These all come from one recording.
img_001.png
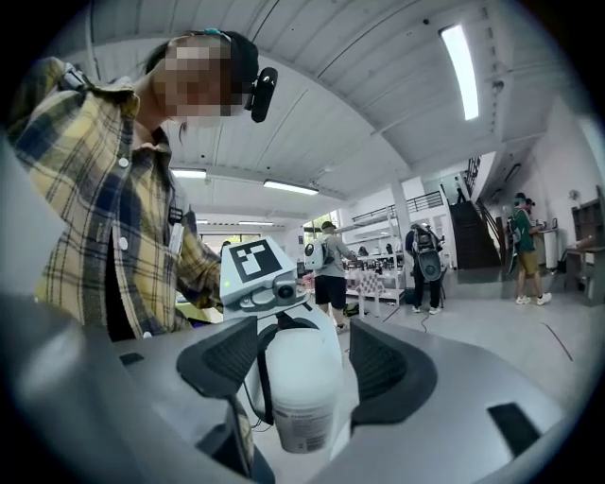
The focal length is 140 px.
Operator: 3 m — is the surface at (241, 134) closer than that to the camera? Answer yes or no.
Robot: yes
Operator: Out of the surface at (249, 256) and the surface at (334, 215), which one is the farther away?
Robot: surface at (334, 215)
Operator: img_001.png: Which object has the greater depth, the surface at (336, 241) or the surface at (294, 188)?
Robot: surface at (294, 188)
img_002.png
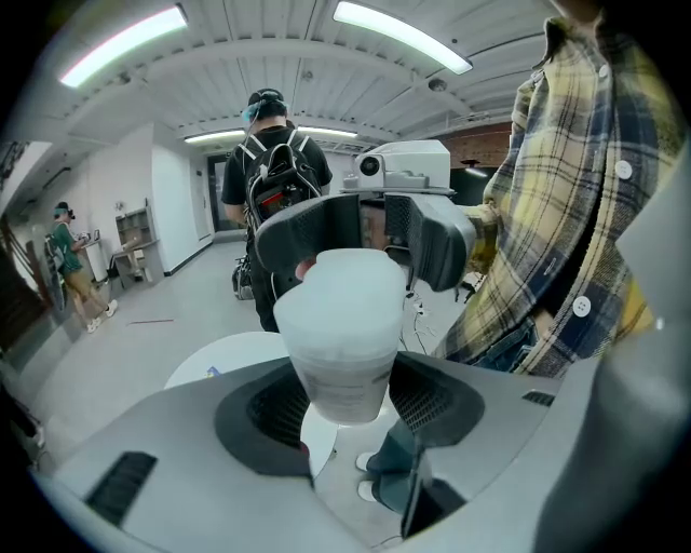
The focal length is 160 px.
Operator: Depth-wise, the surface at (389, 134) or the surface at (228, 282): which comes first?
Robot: surface at (228, 282)
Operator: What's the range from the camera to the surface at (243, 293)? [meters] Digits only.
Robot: 1.66
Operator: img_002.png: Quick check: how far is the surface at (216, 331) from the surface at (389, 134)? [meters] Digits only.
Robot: 4.89
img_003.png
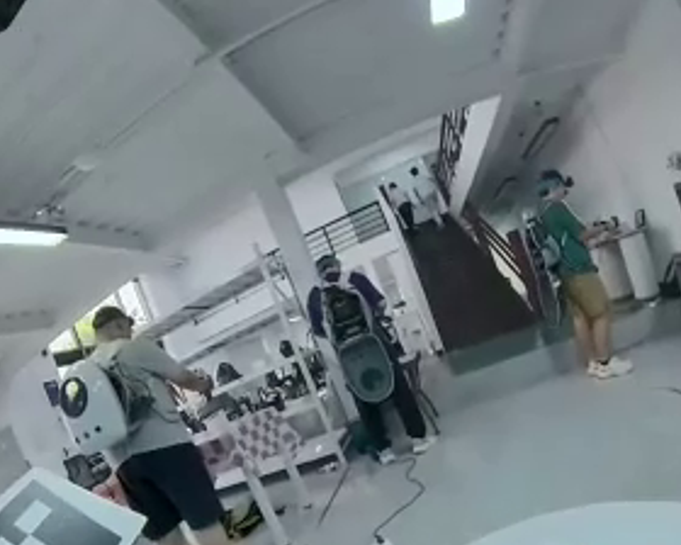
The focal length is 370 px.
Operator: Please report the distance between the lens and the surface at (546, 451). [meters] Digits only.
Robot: 1.67
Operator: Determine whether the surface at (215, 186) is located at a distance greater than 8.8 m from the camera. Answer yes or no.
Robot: no
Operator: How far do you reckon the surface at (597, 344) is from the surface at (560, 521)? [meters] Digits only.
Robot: 2.81
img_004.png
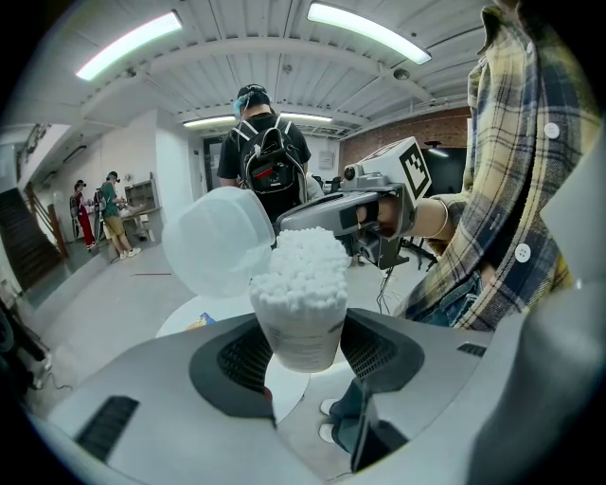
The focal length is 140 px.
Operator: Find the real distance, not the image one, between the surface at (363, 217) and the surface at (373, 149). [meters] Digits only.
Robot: 4.15
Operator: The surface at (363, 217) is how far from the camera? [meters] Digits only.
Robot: 0.14
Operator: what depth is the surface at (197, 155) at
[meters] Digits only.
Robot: 3.26
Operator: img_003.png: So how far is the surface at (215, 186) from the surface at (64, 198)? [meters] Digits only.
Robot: 1.36
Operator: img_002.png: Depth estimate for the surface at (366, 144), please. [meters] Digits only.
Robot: 3.64
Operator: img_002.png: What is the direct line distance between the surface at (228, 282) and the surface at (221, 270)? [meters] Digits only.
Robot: 0.54
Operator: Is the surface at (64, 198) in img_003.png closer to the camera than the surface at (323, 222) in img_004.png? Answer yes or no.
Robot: no
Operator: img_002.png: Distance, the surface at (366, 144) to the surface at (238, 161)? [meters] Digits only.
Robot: 4.44
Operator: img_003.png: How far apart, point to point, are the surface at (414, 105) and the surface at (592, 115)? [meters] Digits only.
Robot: 2.09
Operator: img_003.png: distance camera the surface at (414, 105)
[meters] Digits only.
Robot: 3.31
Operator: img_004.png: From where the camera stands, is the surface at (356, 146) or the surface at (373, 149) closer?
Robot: surface at (373, 149)
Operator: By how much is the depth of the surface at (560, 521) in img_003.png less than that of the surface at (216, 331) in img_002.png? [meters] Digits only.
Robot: 0.94
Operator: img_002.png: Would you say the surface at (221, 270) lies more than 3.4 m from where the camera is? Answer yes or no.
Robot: no
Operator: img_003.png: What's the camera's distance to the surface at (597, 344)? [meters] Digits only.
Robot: 2.53
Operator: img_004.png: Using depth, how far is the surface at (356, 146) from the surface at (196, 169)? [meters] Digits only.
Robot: 4.79
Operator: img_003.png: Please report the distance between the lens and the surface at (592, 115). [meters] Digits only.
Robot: 3.66
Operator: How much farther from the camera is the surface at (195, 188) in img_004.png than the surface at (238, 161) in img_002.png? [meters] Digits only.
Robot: 2.79
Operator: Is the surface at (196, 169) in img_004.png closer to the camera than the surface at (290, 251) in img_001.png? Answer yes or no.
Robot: yes
